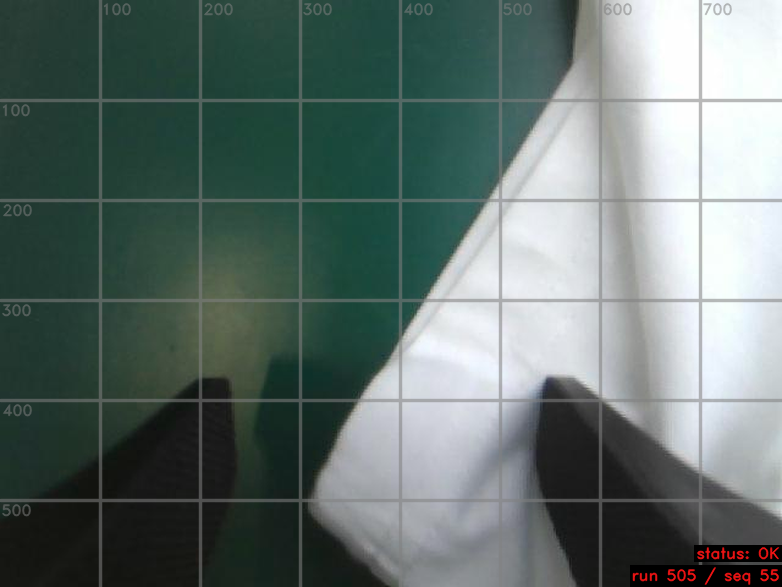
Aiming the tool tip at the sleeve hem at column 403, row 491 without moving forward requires 0.2 cm right and 1.6 cm down.
